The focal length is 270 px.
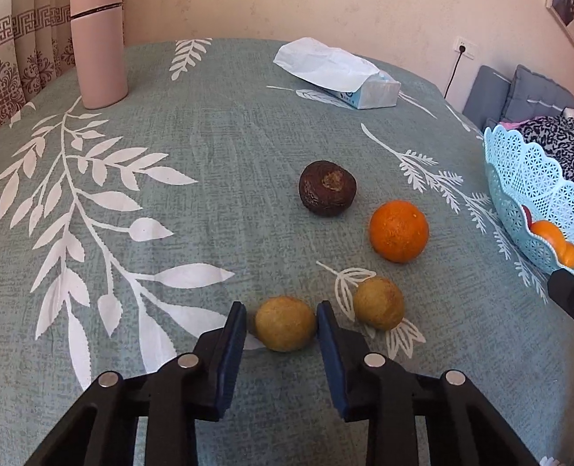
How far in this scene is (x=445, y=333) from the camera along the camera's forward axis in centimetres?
13.6

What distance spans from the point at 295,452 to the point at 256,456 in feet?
0.054

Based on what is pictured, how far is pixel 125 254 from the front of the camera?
5.40 inches

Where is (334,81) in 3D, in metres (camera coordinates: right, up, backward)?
(0.057, 0.180, -0.284)

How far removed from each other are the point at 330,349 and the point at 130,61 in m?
0.489

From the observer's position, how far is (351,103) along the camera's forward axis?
0.313 m

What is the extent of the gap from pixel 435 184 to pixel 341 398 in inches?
9.19

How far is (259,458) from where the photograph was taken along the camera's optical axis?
3.25 inches

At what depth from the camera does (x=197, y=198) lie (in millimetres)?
173

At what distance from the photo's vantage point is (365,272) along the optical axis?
0.157m

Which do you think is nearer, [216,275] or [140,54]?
[216,275]

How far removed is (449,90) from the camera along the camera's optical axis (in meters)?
1.138

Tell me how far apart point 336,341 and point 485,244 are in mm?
192

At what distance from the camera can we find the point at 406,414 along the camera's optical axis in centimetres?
5.2

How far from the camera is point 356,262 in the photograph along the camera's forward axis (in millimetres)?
161

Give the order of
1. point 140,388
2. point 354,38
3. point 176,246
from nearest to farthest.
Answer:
1. point 140,388
2. point 176,246
3. point 354,38

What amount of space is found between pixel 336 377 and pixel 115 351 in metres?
0.100

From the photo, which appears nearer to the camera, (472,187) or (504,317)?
(504,317)

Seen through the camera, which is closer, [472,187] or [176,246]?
[176,246]

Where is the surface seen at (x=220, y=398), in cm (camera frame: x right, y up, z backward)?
(-1.9, -4.7, -6.5)

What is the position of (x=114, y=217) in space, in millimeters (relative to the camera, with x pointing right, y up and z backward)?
(-111, 11, -151)

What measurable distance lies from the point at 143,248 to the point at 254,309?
7.3cm

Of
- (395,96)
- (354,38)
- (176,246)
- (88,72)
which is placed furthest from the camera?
(354,38)
